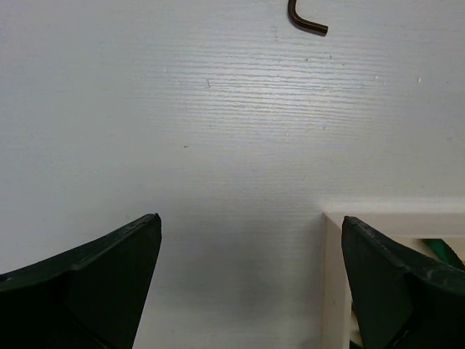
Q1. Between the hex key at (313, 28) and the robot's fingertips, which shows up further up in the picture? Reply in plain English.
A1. In the picture, the hex key at (313, 28) appears further up.

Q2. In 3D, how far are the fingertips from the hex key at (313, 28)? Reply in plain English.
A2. Measured from the fingertips, the hex key at (313, 28) is 7.0 inches away.

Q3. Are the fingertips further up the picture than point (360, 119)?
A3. No.

